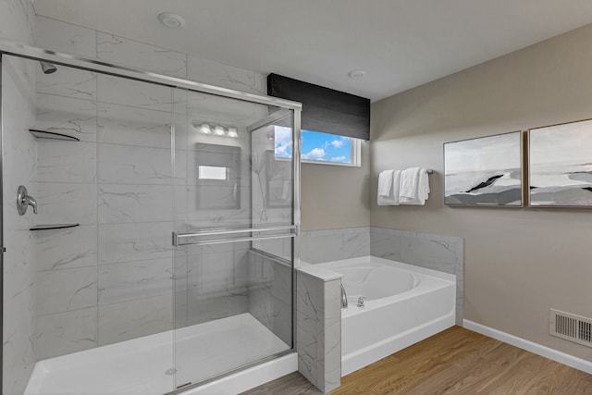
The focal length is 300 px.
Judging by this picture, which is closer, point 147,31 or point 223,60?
point 147,31

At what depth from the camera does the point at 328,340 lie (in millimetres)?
1875

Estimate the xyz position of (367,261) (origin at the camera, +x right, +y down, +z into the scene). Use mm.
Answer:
(839, 747, 3504)

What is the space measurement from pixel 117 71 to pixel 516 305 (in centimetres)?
314

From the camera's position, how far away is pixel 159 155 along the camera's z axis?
2.30 m

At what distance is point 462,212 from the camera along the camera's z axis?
106 inches

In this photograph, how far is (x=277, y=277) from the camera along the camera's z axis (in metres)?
2.12

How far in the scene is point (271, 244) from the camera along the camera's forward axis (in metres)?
2.07

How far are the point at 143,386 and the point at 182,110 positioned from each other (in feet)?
5.50

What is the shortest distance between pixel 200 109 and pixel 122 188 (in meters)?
0.92

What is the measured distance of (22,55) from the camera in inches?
52.0

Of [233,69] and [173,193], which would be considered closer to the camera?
[173,193]

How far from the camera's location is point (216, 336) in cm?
187

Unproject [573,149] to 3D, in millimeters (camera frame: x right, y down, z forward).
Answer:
(1881, -326, 2025)

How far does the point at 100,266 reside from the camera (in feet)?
6.95

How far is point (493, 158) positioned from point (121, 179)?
291 centimetres

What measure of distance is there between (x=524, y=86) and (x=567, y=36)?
367 millimetres

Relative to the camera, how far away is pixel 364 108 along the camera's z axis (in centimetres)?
347

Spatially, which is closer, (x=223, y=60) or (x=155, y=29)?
(x=155, y=29)

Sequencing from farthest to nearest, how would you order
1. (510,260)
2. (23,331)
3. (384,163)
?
1. (384,163)
2. (510,260)
3. (23,331)

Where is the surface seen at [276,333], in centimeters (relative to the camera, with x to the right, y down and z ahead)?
(-14, 95, 209)

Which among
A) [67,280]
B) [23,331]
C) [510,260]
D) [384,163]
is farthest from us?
[384,163]

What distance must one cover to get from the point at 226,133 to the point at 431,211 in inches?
84.7
